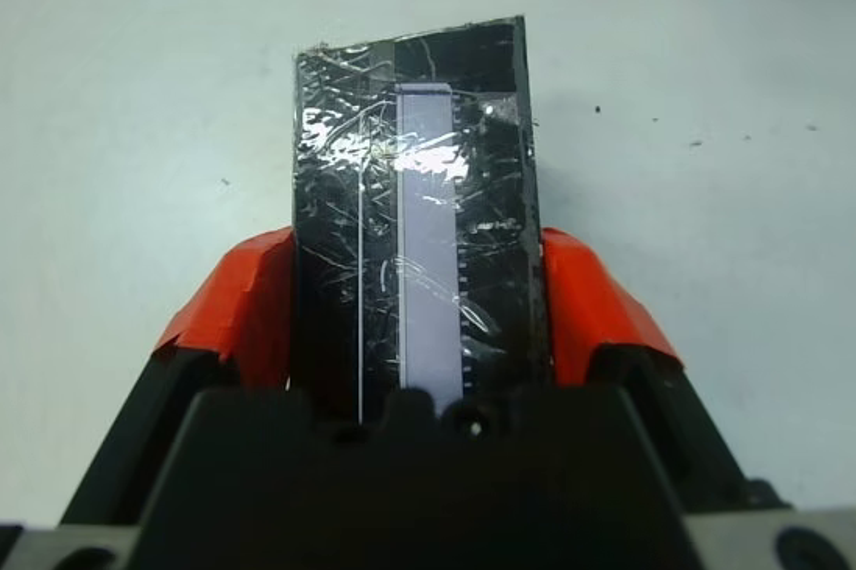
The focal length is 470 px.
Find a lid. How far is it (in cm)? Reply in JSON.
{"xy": [409, 190], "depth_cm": 11.2}
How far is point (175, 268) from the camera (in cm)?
16.3
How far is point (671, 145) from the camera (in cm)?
16.0
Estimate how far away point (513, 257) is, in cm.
10.5
